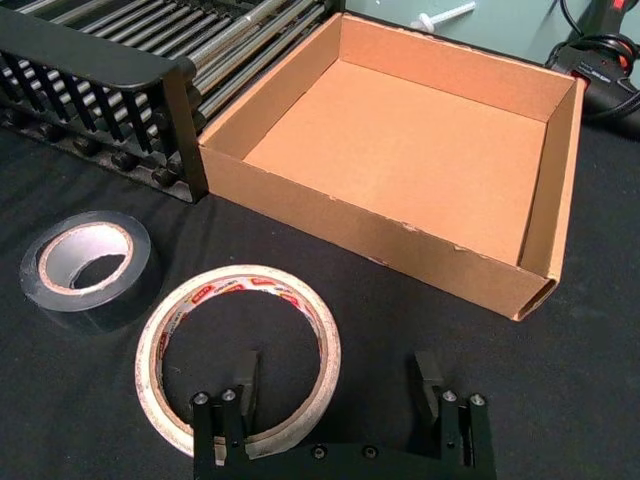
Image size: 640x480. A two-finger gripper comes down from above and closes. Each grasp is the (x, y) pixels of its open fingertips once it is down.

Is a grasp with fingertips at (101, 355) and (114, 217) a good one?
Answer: No

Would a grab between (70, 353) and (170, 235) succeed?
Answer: No

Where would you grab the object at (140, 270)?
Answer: [[10, 290], [193, 284]]

